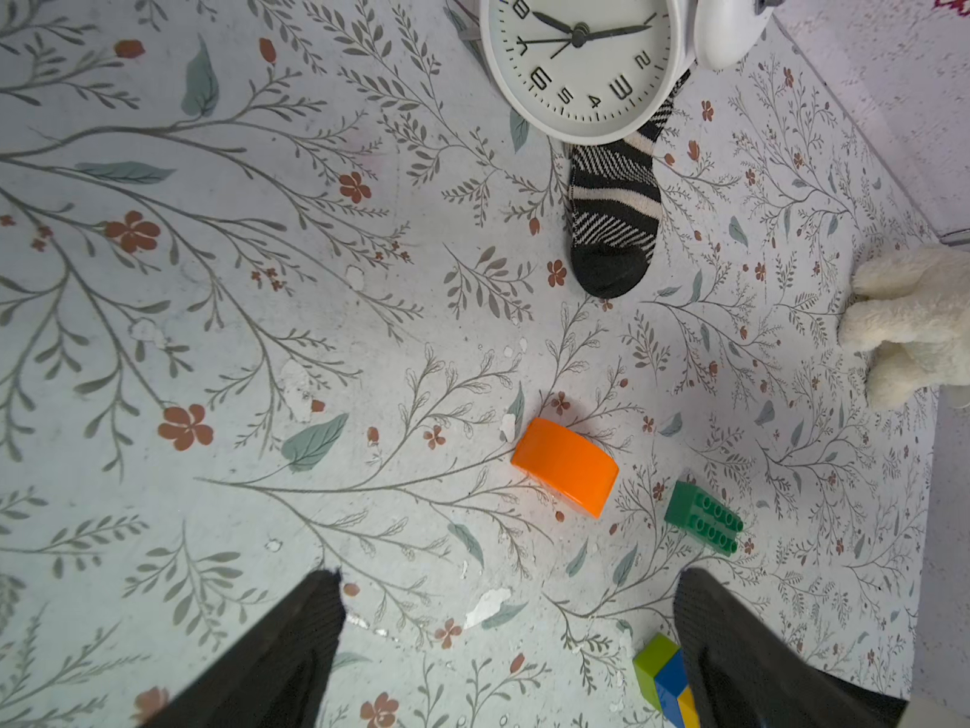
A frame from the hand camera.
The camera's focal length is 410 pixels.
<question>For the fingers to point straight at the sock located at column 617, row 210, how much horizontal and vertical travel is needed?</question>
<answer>6.5 cm right; 5.0 cm up</answer>
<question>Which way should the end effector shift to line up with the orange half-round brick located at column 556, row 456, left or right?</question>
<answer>Right</answer>
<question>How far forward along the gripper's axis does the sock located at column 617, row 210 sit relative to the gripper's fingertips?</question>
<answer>21.9 cm</answer>
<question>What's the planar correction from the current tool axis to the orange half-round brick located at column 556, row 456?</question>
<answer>2.1 cm right; 6.1 cm down</answer>
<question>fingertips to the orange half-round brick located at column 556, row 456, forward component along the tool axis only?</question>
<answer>12.1 cm</answer>
